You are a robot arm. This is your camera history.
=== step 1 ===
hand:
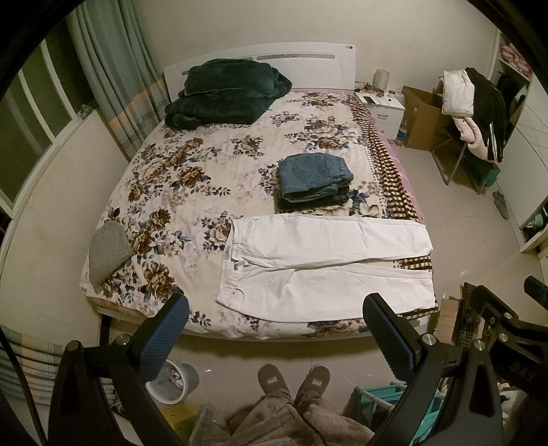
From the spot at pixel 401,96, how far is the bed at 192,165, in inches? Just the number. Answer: 79.7
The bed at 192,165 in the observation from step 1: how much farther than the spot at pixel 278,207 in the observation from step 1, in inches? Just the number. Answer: 7.5
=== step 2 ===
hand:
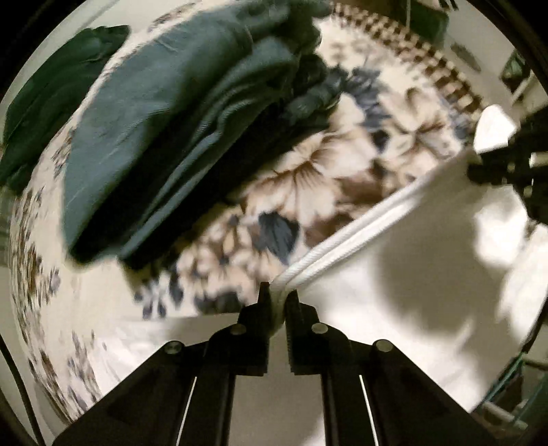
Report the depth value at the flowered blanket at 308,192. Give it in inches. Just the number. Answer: 10.1
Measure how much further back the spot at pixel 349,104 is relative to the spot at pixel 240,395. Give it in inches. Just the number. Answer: 2.0
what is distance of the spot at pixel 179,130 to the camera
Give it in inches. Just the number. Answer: 5.5
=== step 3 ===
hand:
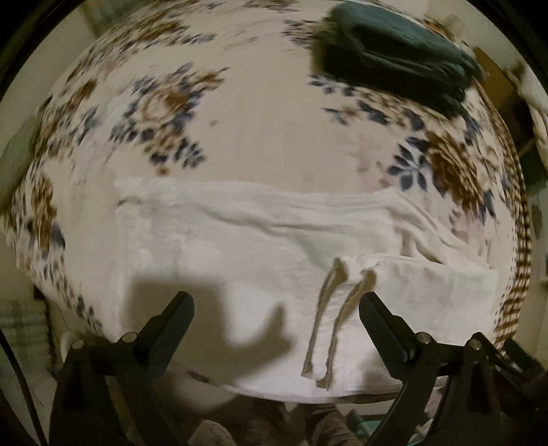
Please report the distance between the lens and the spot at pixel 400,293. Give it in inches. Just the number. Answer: 8.0
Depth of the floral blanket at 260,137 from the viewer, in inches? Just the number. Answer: 9.3
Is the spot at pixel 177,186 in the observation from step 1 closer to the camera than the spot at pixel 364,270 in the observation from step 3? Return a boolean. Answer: False
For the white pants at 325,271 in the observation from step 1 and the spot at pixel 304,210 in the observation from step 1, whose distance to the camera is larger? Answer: spot at pixel 304,210 in the observation from step 1
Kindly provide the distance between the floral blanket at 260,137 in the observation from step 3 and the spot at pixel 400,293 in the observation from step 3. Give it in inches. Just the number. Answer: 9.8
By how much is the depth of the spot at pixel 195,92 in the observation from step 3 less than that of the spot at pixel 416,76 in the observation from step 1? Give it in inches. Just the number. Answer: 42.2
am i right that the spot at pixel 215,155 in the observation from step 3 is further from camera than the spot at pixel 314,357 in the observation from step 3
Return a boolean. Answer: True
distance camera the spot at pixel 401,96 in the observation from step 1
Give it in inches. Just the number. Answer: 59.1
